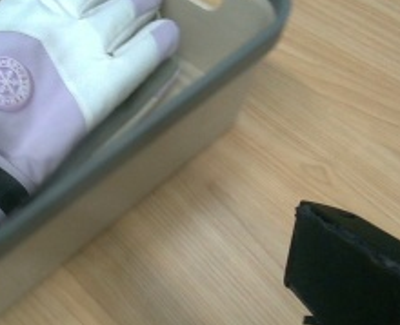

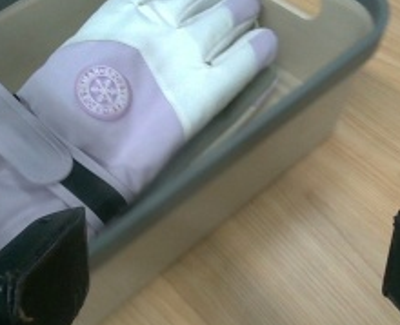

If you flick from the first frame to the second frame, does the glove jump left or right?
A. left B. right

B. right

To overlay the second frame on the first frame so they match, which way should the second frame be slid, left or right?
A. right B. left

B. left

